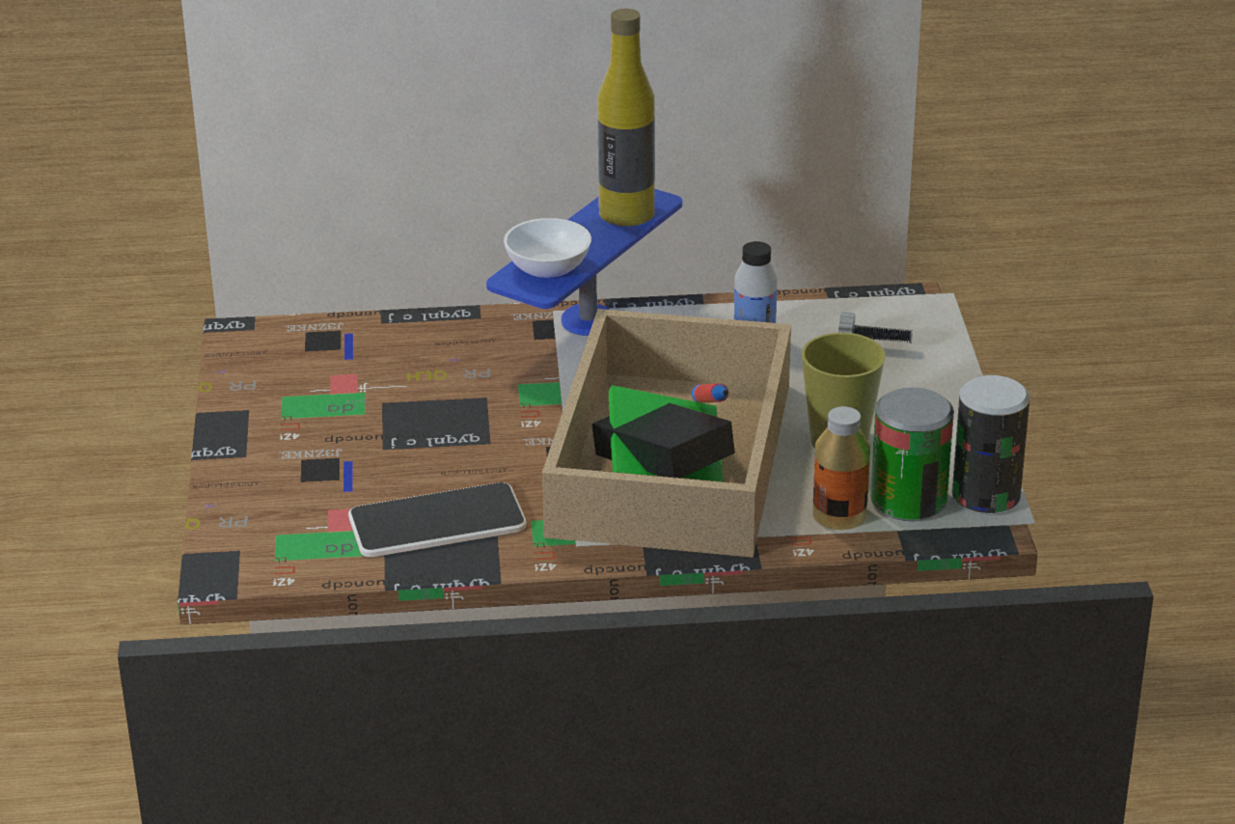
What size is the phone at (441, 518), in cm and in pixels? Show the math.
Physical span ≈ 16.0 cm
Opposite edges: (354, 533), (519, 505)
Span in pixels = sqrt((519 - 354)^2 + (533 - 505)^2) = 167 px
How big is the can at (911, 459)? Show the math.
Physical span ≈ 12.7 cm
Opposite edges: (907, 520), (916, 388)
Span in pixels = sqrt((916 - 907)^2 + (520 - 388)^2) = 132 px
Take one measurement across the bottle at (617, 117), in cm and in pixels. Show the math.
Physical span ≈ 5.9 cm
Opposite edges: (597, 117), (654, 117)
Span in pixels = 654 - 597 = 57 px
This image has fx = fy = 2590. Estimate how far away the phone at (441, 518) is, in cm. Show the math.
Distance from the camera = focal length * physical span / span in pixels = 2590 * 16.0 / 167 = 248.1 cm
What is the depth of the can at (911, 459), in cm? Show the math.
Distance from the camera = focal length * physical span / span in pixels = 2590 * 12.7 / 132 = 249.2 cm
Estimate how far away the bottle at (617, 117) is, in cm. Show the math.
Distance from the camera = focal length * physical span / span in pixels = 2590 * 5.9 / 57 = 268.1 cm
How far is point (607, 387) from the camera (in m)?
2.672
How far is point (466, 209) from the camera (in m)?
3.011
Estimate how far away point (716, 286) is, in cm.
309.6
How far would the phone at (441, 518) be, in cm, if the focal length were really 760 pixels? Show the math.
Distance from the camera = focal length * physical span / span in pixels = 760 * 16.0 / 167 = 72.8 cm
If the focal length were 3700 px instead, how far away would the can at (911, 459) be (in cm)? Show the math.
Distance from the camera = focal length * physical span / span in pixels = 3700 * 12.7 / 132 = 356.0 cm
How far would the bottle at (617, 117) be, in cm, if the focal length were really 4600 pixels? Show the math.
Distance from the camera = focal length * physical span / span in pixels = 4600 * 5.9 / 57 = 476.1 cm
